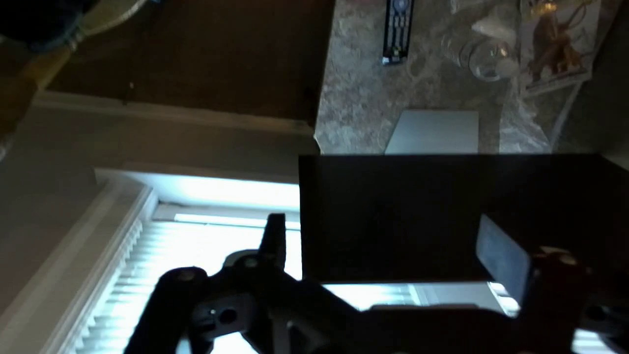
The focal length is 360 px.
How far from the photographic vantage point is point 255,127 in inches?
51.26

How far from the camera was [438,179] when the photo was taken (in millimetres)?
613

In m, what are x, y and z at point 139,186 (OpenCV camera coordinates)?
(-0.424, 0.017, 0.864)

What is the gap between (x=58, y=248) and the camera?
65.9cm

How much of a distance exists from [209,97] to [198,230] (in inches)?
25.65

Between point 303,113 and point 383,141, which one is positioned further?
point 303,113

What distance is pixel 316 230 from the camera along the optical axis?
46.8 cm

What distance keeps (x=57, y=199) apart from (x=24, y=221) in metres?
0.08

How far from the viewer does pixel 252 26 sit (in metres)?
1.17

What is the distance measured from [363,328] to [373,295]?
69.0cm

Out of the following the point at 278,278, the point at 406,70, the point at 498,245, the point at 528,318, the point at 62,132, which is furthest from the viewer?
the point at 62,132

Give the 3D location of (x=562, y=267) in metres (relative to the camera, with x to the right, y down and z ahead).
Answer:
(0.074, 0.027, 0.109)

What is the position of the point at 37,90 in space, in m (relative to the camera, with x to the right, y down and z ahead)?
(-0.372, -0.119, 0.481)

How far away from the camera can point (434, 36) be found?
2.268 ft

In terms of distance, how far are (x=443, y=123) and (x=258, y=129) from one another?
70.6 cm

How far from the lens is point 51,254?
0.64m

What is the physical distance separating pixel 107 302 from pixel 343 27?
0.64 m

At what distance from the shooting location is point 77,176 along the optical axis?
2.896 feet

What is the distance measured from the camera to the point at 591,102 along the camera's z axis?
2.538 ft

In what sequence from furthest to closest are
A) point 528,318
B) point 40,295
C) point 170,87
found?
1. point 170,87
2. point 40,295
3. point 528,318

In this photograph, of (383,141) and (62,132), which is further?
(62,132)

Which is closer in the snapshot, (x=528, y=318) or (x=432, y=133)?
(x=528, y=318)

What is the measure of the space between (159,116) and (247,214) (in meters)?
0.61
